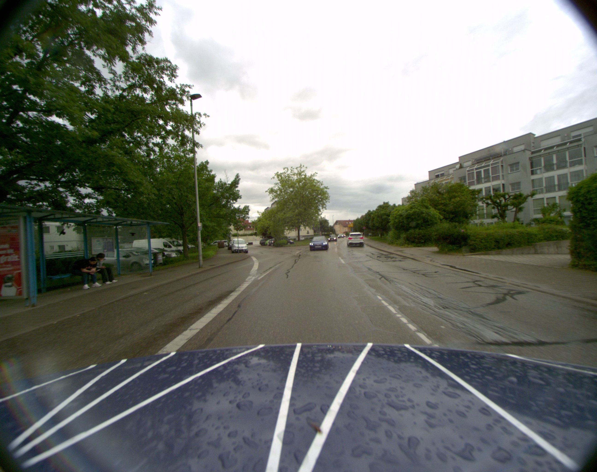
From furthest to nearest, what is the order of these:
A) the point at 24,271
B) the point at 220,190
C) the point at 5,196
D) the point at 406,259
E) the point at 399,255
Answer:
the point at 220,190, the point at 399,255, the point at 406,259, the point at 5,196, the point at 24,271

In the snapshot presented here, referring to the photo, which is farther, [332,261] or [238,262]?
[238,262]

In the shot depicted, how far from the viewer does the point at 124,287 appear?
7.61 meters

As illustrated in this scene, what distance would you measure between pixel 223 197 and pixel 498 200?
109 feet

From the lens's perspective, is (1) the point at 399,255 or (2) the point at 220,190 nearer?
(1) the point at 399,255

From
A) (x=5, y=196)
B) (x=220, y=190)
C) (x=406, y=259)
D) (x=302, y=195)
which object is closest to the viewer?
(x=5, y=196)

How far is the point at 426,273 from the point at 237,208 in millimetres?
14473

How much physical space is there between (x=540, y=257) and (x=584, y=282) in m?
7.93

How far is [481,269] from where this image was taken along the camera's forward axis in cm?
803

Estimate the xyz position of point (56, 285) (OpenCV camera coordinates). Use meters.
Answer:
(-8.66, 1.69, 7.45)

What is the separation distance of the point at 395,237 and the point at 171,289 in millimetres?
21394

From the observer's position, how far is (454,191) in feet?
82.5

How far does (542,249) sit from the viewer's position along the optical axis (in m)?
13.0

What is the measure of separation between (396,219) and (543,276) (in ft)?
48.2

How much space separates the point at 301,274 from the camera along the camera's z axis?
8.93 metres

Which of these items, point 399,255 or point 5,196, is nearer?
point 5,196

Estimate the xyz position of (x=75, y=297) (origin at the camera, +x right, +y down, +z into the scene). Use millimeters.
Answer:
(-6907, 1810, 6453)

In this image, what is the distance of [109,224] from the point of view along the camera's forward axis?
7.61 meters

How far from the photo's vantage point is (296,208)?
4458cm

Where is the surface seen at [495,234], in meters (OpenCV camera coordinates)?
(11.02, -0.18, 11.78)

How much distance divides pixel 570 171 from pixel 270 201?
4630cm

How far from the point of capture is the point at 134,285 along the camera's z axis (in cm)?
772

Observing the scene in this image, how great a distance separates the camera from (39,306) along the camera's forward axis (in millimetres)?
5621
